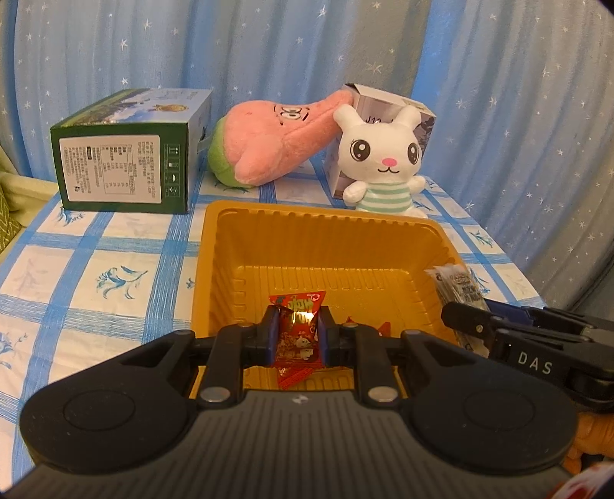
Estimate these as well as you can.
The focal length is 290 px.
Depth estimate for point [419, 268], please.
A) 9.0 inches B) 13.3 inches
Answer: B
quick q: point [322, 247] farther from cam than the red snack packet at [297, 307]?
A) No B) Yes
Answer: B
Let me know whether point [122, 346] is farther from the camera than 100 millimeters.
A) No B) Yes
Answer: B
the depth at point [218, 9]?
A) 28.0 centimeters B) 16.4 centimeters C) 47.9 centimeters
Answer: C
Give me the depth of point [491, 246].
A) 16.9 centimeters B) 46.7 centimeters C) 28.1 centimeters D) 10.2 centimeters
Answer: B
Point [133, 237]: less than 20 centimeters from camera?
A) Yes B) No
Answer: B
